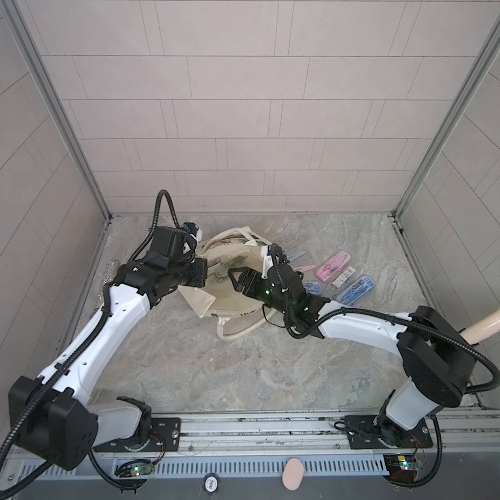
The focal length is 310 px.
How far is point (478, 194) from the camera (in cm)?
85.7
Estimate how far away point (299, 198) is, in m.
1.20
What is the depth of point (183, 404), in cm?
78.0
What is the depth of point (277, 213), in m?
1.23
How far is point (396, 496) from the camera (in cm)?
98.5
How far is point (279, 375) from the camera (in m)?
0.83
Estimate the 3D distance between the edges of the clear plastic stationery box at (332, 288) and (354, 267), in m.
0.11
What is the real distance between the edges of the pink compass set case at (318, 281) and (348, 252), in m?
0.16
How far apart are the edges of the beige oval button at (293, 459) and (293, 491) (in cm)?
5.6
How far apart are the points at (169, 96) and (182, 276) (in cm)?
56.8
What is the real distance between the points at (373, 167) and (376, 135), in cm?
13.0
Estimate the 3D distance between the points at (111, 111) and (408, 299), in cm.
109.4
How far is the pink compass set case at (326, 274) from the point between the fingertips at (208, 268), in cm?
43.5
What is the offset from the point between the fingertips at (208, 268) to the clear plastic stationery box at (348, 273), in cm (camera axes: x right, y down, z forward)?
43.6, 3.5, 22.2
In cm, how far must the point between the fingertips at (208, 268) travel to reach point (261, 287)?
14.8
